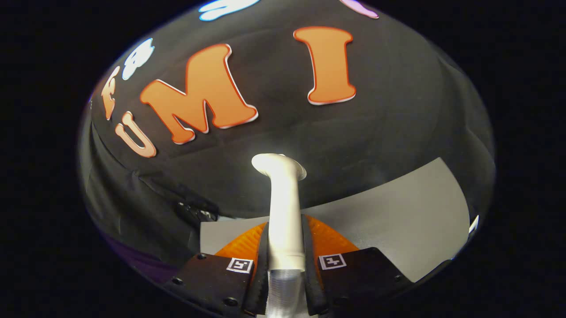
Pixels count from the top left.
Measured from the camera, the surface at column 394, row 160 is 25 in away.
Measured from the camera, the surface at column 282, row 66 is 12 in away.
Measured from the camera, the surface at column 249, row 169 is 24 in away.
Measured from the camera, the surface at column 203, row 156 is 20 in away.
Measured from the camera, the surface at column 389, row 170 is 28 in away.
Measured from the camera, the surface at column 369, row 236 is 7 in away.
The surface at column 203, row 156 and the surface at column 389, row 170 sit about 38 in from each other.
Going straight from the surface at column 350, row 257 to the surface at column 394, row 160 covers 32 in.
